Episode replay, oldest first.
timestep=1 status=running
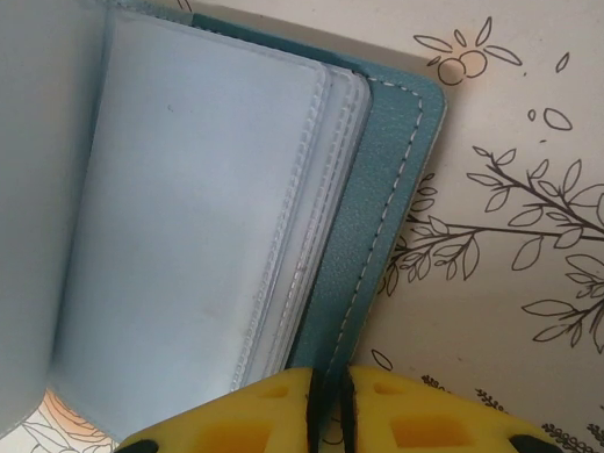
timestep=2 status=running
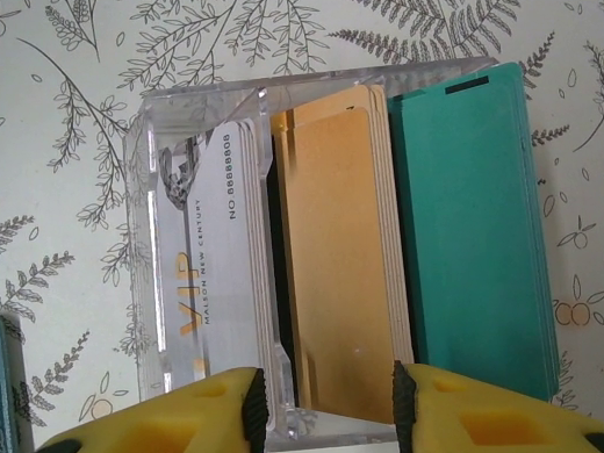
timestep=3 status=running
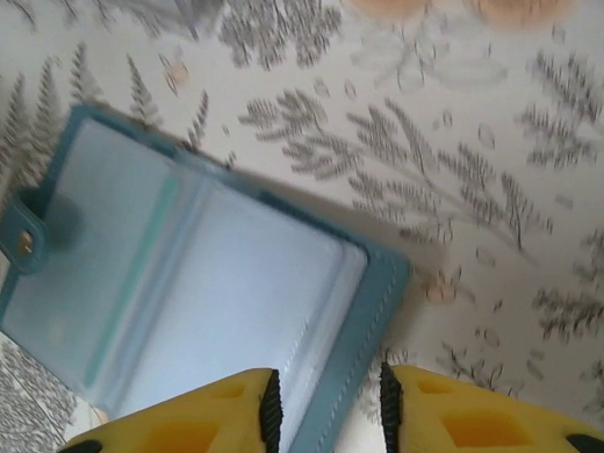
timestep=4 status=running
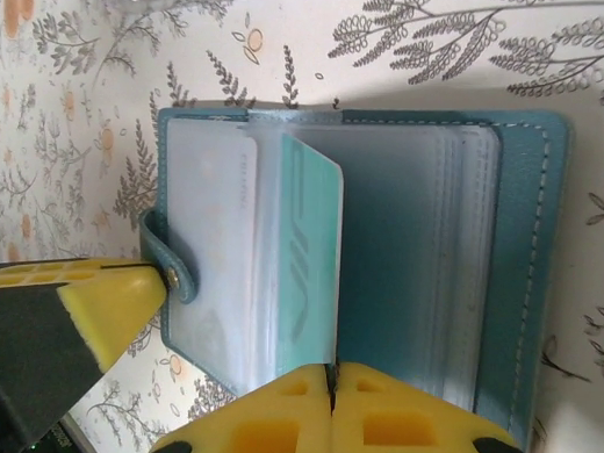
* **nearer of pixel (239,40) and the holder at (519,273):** holder at (519,273)
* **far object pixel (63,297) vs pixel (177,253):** pixel (177,253)
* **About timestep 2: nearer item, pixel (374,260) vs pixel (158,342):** pixel (374,260)
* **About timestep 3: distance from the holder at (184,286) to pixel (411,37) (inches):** 4.5
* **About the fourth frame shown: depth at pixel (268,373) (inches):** 5.9
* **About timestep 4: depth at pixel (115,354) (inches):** 6.7
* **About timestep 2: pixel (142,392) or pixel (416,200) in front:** pixel (416,200)
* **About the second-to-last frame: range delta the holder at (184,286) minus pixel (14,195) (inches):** -1.0
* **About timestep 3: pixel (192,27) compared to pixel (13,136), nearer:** pixel (192,27)
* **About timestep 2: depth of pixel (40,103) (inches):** 6.8
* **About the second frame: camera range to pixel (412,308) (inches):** 5.2
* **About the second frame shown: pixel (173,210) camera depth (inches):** 5.9
